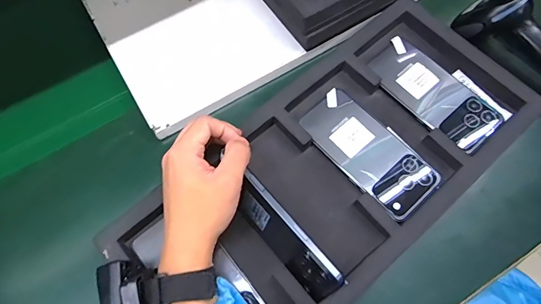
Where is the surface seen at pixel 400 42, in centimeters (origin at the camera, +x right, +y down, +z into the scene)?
(16.9, -14.3, 47.5)

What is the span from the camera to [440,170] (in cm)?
41.8

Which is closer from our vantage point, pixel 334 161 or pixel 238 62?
pixel 334 161

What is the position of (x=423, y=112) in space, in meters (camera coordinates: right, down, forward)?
(0.184, -0.047, 0.439)

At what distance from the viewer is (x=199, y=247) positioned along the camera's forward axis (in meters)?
0.31

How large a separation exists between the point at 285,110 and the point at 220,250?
6.88 inches

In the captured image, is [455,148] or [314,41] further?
[314,41]

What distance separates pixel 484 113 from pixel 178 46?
0.40 m

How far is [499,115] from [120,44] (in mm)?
485

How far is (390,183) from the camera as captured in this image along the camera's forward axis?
406 millimetres

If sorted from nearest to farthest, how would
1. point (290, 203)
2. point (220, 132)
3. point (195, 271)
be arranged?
point (195, 271) < point (220, 132) < point (290, 203)

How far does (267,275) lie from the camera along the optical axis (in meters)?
0.38

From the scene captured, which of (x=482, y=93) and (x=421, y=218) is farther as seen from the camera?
(x=482, y=93)

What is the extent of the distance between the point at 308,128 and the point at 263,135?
54 millimetres

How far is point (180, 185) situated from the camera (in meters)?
0.32

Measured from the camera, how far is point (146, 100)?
0.45 metres

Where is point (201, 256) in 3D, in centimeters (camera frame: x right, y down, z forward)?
(-5.9, 8.9, 31.2)

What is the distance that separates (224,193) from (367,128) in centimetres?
20.1

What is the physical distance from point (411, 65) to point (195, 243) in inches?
13.48

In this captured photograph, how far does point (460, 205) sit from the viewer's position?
417 mm

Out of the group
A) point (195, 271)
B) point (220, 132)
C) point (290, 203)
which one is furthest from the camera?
point (290, 203)

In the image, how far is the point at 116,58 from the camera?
1.552ft

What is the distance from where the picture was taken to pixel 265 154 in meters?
0.42
